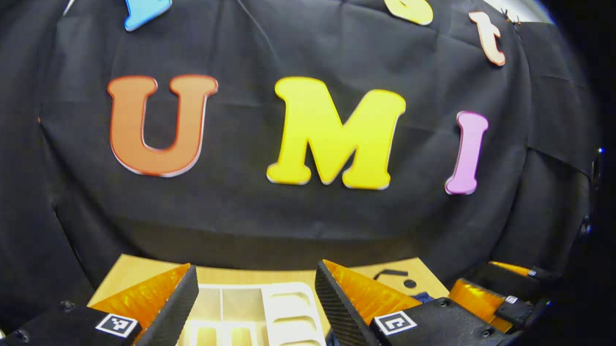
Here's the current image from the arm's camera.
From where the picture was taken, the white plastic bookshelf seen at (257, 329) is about 424 mm away.
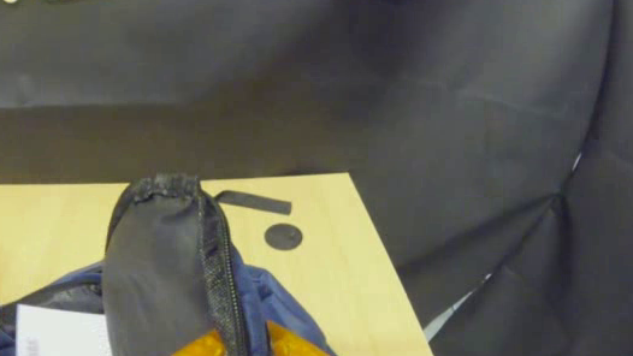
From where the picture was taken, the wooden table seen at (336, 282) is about 526 mm away.
